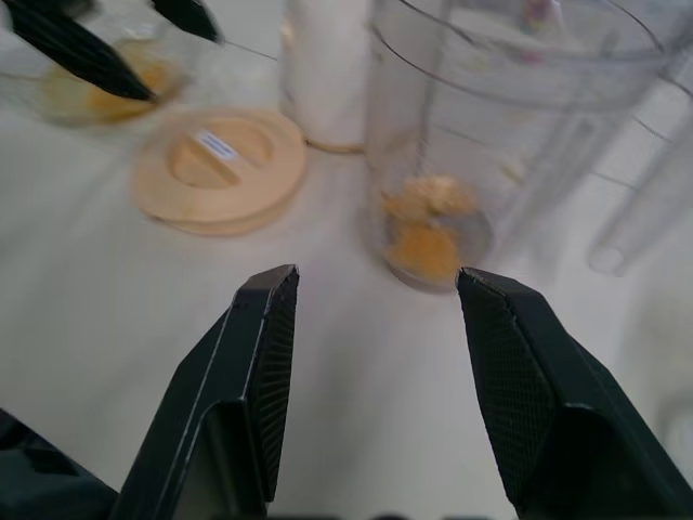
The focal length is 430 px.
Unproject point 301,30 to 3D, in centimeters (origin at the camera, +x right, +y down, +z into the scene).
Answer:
(-2.9, -16.4, 30.7)

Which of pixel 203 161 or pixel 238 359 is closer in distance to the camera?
pixel 238 359

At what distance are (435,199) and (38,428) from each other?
0.803ft

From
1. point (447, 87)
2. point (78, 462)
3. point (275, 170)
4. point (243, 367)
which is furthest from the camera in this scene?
point (275, 170)

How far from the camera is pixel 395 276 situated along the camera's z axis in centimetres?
29.4

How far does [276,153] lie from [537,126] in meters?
0.216

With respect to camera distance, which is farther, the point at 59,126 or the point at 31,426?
the point at 59,126

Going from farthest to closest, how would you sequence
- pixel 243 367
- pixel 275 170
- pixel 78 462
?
pixel 275 170
pixel 78 462
pixel 243 367

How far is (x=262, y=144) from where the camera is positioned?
1.133 feet

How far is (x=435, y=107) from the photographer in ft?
0.561

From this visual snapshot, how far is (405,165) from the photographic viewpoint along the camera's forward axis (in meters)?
0.215

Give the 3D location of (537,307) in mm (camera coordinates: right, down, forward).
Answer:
(33, 8, 71)

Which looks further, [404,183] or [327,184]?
[327,184]

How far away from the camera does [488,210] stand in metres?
0.212

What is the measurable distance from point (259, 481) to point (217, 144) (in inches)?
11.85

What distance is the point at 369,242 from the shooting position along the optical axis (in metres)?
0.313

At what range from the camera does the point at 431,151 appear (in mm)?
194

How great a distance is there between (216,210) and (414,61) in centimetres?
18.2

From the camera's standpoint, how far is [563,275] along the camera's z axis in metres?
0.299

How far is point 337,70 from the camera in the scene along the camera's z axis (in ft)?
1.030

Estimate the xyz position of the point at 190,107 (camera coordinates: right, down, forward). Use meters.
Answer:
(-0.143, -0.143, 0.401)

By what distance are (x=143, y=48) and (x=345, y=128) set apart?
22.5 centimetres

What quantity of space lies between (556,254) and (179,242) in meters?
0.271
